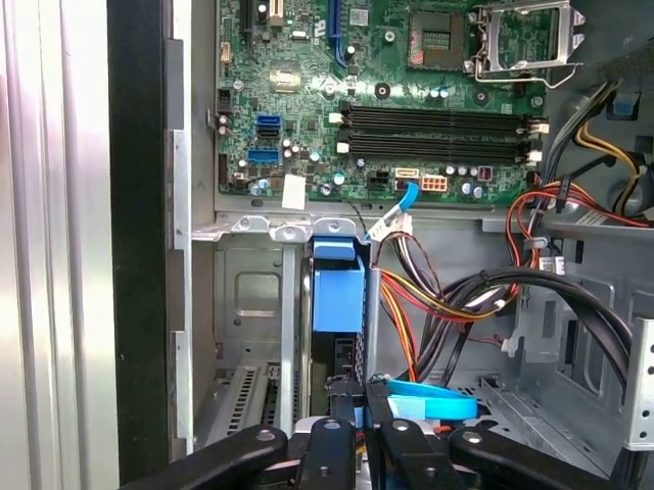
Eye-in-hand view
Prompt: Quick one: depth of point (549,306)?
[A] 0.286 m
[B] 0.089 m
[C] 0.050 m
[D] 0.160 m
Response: A

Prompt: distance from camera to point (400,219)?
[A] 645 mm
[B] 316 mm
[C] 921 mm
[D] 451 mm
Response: B

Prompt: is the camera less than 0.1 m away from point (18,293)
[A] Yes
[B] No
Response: B

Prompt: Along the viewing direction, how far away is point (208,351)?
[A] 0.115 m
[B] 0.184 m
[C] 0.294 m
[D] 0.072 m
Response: C

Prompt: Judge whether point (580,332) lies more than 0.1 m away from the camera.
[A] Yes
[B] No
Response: A

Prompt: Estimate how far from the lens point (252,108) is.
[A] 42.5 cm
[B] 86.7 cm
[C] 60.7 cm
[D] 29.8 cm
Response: D

